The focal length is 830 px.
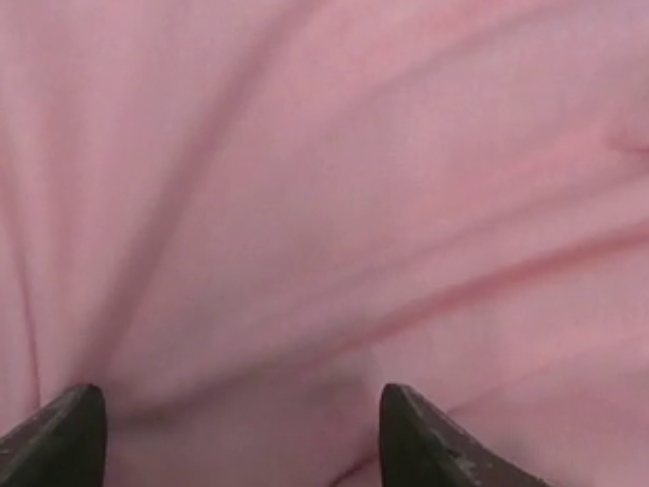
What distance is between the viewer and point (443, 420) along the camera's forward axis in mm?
125

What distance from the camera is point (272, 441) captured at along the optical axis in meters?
0.150

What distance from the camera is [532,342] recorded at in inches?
6.48

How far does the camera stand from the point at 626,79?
7.06 inches

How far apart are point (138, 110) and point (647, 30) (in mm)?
109

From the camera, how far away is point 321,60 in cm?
16.9

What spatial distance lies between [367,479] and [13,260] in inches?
3.05

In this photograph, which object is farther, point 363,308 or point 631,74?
point 631,74

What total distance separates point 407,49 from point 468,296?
0.052m

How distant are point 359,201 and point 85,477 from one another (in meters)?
0.074

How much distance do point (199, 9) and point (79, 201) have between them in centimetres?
4.6

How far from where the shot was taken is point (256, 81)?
0.165m

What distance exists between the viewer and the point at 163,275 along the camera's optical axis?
153mm

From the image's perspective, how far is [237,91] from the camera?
0.538ft

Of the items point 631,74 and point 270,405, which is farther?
point 631,74

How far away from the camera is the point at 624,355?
0.555 feet

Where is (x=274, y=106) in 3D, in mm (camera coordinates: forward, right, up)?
(165, -10, 27)

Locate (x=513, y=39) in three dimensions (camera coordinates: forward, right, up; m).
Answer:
(0.179, 0.039, 0.043)

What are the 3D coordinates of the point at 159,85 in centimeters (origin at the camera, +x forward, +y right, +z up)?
(16.1, -3.2, 3.1)

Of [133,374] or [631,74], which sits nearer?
[133,374]

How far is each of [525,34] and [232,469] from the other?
108 millimetres
